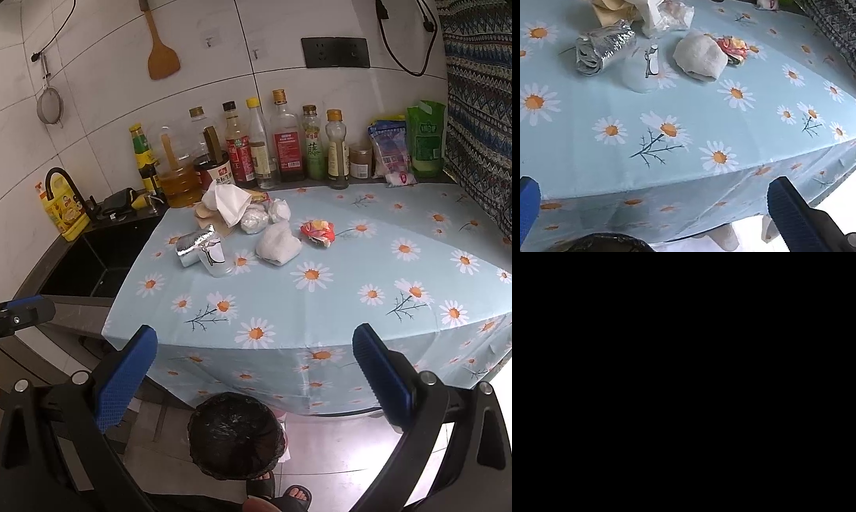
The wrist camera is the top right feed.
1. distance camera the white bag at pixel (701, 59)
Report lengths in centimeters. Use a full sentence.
The camera sees the white bag at pixel (701, 59) at a depth of 42.1 cm.
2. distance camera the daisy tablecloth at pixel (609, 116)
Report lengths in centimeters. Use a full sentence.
The camera sees the daisy tablecloth at pixel (609, 116) at a depth of 35.3 cm.
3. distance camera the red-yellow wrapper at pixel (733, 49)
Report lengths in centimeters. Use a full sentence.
The camera sees the red-yellow wrapper at pixel (733, 49) at a depth of 47.2 cm.
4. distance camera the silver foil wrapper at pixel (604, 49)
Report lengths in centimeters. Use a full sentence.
The camera sees the silver foil wrapper at pixel (604, 49) at a depth of 34.6 cm.
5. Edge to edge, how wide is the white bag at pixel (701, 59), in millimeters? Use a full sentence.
The span of the white bag at pixel (701, 59) from edge to edge is 86 mm.
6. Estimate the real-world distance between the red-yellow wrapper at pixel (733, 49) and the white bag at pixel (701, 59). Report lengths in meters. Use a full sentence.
The Euclidean distance from the red-yellow wrapper at pixel (733, 49) to the white bag at pixel (701, 59) measures 0.086 m.
